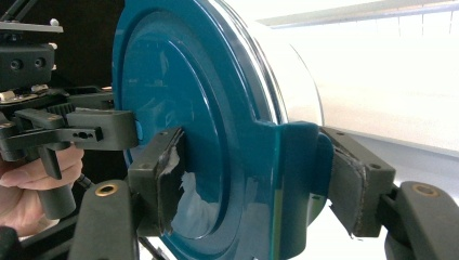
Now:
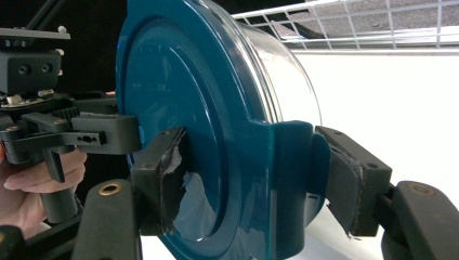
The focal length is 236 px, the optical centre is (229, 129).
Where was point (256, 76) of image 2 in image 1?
moved
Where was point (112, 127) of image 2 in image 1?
moved
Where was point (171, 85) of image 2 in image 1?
moved
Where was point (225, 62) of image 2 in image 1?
moved
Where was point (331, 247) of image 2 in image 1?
[370, 144]
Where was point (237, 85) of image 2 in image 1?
moved
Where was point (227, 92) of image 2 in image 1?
moved
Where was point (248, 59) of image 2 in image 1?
moved
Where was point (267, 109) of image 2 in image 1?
moved
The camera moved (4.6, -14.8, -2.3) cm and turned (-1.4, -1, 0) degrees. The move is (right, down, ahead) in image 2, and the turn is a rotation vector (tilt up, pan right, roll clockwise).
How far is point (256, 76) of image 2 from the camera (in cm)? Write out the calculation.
Same point in image 1: it moved, so can't triangulate
Depth: about 7.3 cm
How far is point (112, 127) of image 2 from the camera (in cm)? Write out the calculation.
Same point in image 1: it moved, so can't triangulate
Depth: about 14.3 cm
